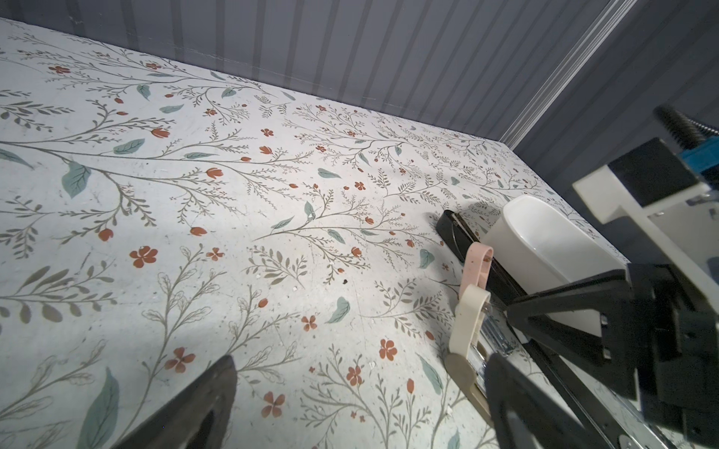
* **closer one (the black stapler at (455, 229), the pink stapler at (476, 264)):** the pink stapler
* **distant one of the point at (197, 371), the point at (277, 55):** the point at (277, 55)
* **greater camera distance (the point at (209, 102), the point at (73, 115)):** the point at (209, 102)
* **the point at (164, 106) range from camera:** 30 cm
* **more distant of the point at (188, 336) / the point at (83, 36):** the point at (83, 36)
